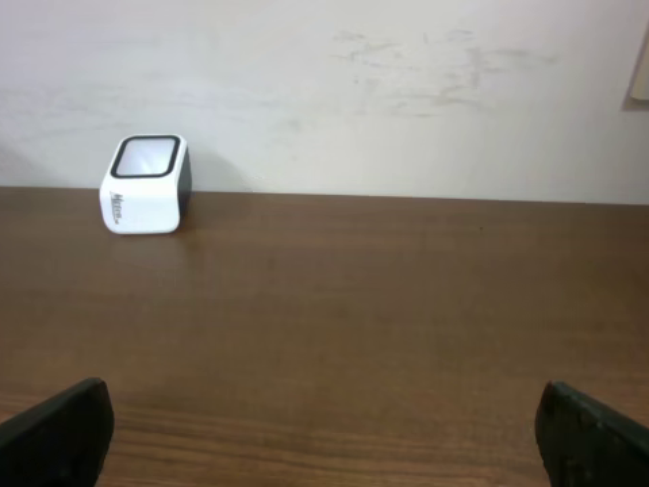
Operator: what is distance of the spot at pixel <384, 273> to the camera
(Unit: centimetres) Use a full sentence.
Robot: The spot at pixel <384, 273> is at a depth of 45.6 centimetres.
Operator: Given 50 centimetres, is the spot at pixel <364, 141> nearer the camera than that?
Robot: No.
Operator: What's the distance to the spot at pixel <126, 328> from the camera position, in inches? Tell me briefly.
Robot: The spot at pixel <126, 328> sits 14.9 inches from the camera.
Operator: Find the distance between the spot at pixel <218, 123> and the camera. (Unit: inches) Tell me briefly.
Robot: The depth of the spot at pixel <218, 123> is 23.7 inches.
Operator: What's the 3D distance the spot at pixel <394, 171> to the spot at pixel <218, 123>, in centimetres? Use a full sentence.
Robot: The vector from the spot at pixel <394, 171> to the spot at pixel <218, 123> has a length of 25.2 centimetres.
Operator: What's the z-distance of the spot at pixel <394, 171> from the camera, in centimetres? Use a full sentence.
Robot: The distance between the lens and the spot at pixel <394, 171> is 61.6 centimetres.
